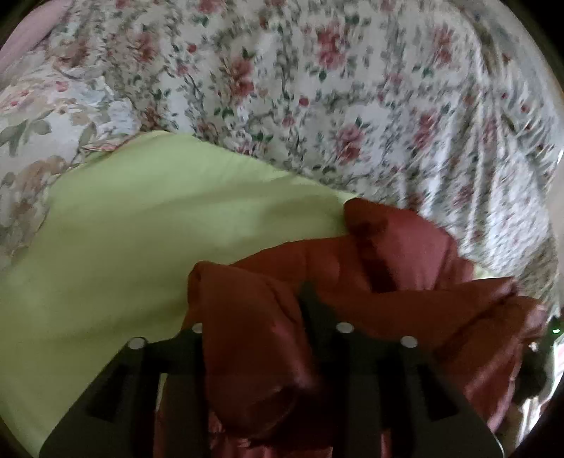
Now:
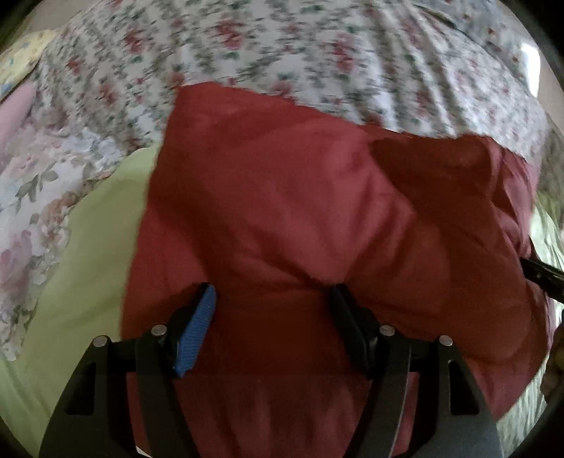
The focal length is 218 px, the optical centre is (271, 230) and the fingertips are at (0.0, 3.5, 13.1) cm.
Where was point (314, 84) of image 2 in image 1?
[384, 145]
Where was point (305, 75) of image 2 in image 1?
[381, 132]
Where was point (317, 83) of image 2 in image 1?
[387, 145]
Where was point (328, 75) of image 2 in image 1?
[401, 142]
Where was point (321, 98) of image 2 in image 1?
[381, 160]
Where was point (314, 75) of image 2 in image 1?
[388, 136]
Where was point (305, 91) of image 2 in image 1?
[372, 148]
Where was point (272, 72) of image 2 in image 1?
[351, 113]
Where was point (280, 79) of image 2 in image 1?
[356, 124]
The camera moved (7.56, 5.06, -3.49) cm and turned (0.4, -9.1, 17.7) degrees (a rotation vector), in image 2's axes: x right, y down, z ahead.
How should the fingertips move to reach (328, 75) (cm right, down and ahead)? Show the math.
Same point in image 1: (401, 142)
Lens distortion: too large to triangulate
Depth ~ 22.7 cm
Right of the camera ~ 7.5 cm
Down from the camera ~ -20.5 cm
From the fingertips = (right, down, depth) - fingertips = (7.5, -20.5, 22.7) - (0.0, 3.5, 13.1) = (7.5, -24.0, 9.6) cm
Would the fingertips close on that exact spot? no
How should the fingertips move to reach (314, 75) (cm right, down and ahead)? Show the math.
Same point in image 1: (388, 136)
Lens distortion: too large to triangulate
Depth ~ 22.9 cm
Right of the camera ~ 5.6 cm
Down from the camera ~ -20.3 cm
From the fingertips = (right, down, depth) - fingertips = (5.6, -20.3, 22.9) - (0.0, 3.5, 13.1) = (5.6, -23.8, 9.8) cm
Would the fingertips close on that exact spot? no
